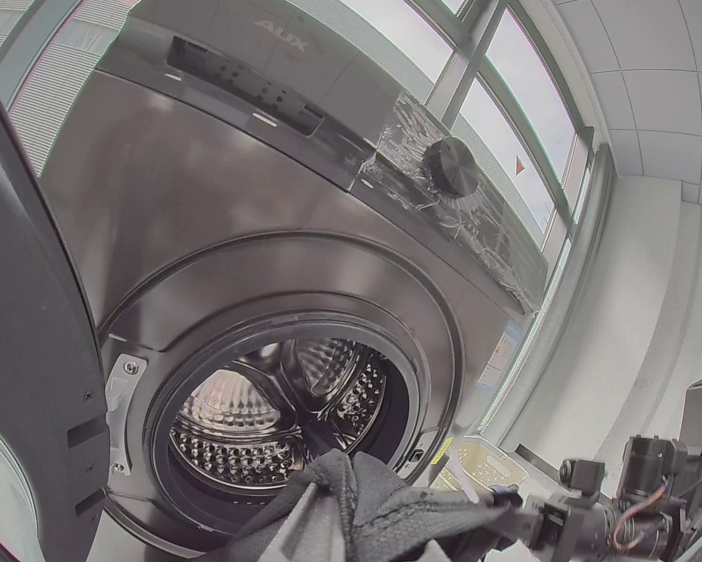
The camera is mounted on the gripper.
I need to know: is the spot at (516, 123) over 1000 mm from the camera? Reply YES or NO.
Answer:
YES
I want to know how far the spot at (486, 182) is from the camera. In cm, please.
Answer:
28.6
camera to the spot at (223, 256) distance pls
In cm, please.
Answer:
18.5
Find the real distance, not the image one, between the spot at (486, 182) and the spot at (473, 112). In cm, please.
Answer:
127.7
